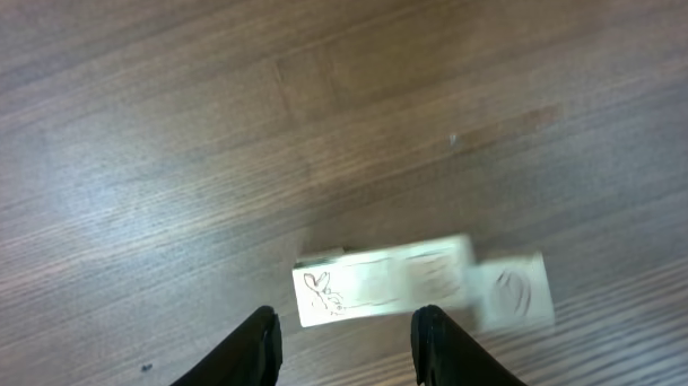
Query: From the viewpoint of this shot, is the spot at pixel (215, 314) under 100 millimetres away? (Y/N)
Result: N
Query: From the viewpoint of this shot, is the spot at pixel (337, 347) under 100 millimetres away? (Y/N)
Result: N
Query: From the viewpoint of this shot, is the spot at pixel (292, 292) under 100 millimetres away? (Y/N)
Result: N
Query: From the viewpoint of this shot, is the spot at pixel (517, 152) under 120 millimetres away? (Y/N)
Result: N
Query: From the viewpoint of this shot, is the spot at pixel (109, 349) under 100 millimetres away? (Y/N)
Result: N
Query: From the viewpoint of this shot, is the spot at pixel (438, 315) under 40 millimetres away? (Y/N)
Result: N
